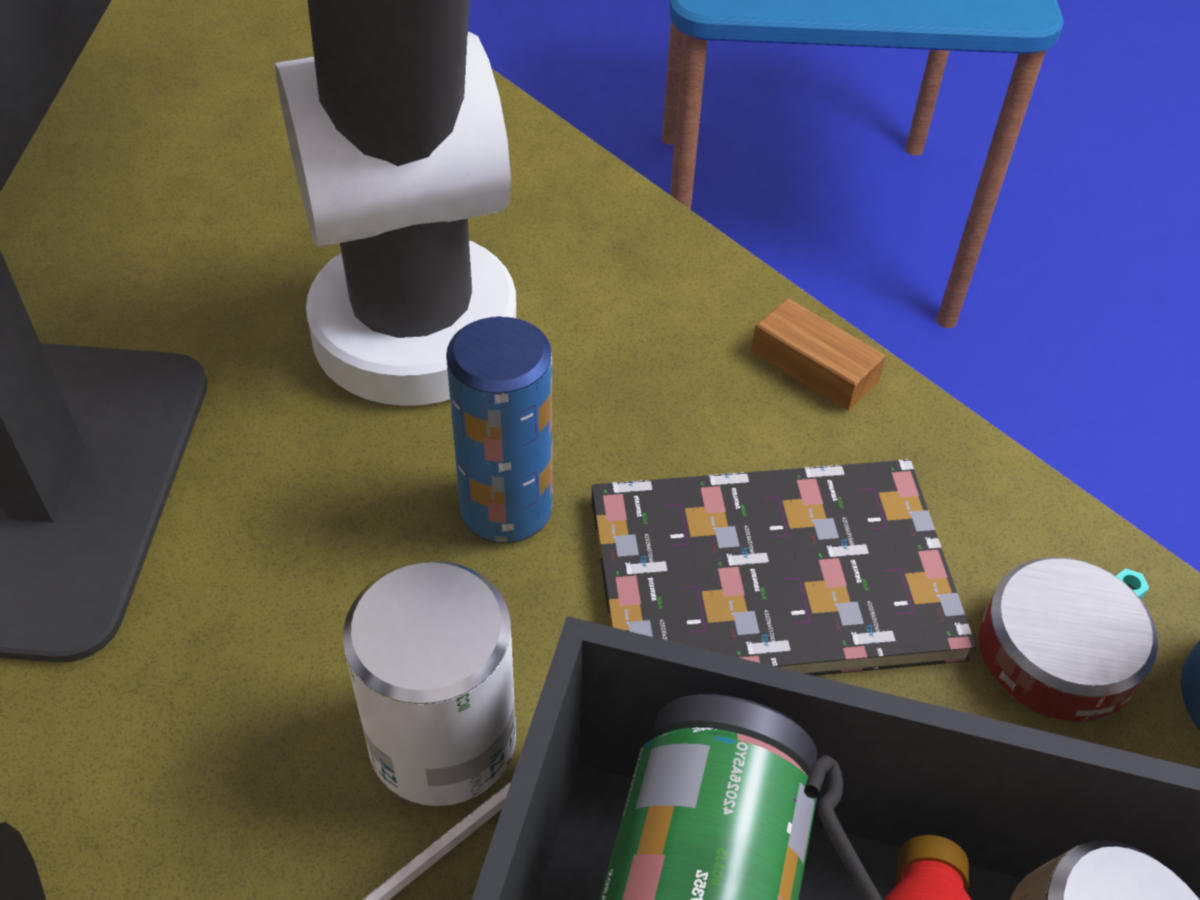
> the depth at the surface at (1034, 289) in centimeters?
184.8 centimetres
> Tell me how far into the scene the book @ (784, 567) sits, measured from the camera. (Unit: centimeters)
72.0 centimetres
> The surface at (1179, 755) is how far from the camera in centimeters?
66.9 centimetres
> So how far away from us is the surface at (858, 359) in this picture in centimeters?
80.7 centimetres
